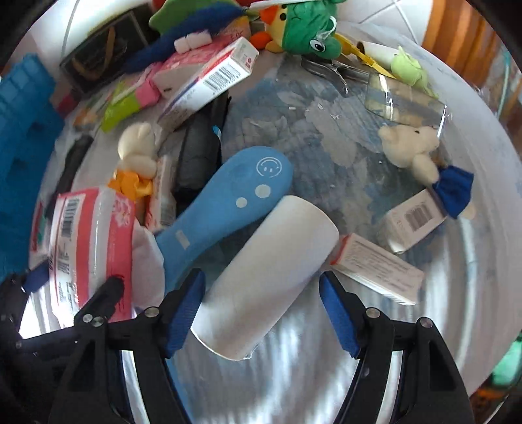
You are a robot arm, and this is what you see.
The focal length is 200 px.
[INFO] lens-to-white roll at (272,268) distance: 10.5 cm
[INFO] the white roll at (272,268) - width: 4.3 cm
